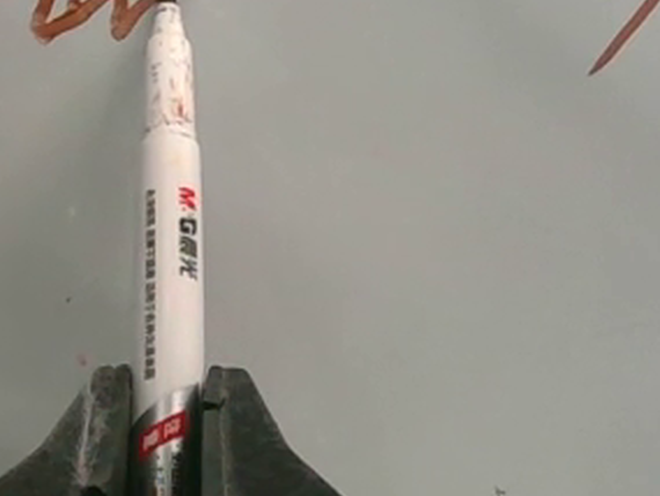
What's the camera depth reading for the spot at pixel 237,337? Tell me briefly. Depth: 20.6 cm.
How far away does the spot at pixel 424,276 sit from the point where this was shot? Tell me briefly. 19.7 cm.
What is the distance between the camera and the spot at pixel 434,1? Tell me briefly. Estimated at 17.3 cm.
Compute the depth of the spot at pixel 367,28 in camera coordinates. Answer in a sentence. That's 17.6 cm.
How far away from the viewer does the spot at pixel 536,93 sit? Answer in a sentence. The depth is 17.9 cm.
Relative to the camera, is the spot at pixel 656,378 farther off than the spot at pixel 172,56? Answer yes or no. yes
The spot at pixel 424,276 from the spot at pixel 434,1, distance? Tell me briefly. Around 5.3 cm.
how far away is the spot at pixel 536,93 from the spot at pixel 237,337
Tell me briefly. Roughly 7.6 cm.
